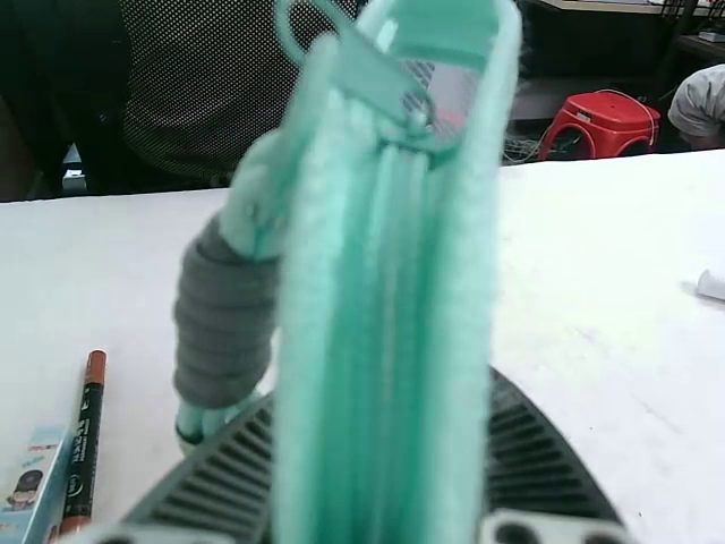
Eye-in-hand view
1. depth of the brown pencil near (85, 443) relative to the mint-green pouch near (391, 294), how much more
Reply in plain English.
The brown pencil near (85, 443) is more remote from the camera than the mint-green pouch near (391, 294) by 15.7 cm.
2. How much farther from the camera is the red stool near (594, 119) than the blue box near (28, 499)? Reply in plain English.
The range offset of the red stool near (594, 119) beyond the blue box near (28, 499) is 144.5 cm.
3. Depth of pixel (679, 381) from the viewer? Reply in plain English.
From the lens, pixel (679, 381) is about 32.5 cm away.
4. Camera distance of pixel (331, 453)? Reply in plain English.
The distance from the camera to pixel (331, 453) comes out to 8.8 cm.
